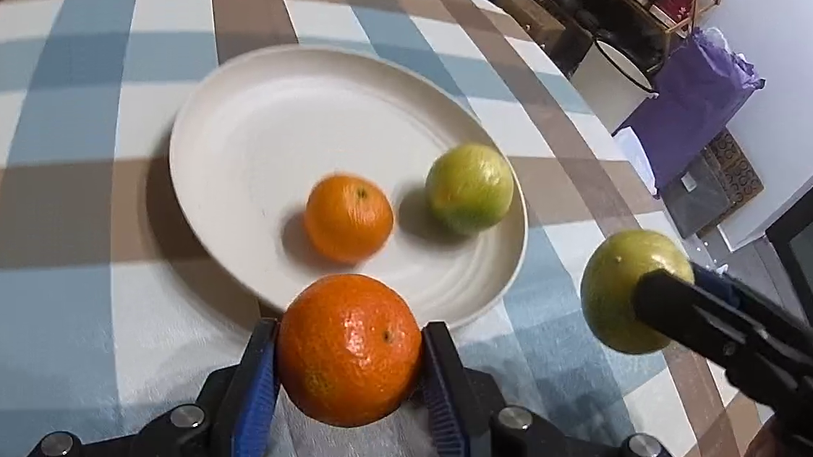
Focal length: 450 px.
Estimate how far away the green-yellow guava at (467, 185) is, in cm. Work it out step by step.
Physical span ≈ 4.6 cm
Opposite edges: (446, 152), (494, 225)
Span in the image = sqrt((494 - 446)^2 + (225 - 152)^2) = 87 px
Depth = focal length * physical span / span in the image = 450 * 4.6 / 87 = 23.8 cm
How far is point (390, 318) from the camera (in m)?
0.109
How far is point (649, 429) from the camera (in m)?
0.213
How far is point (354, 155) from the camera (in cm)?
26.2
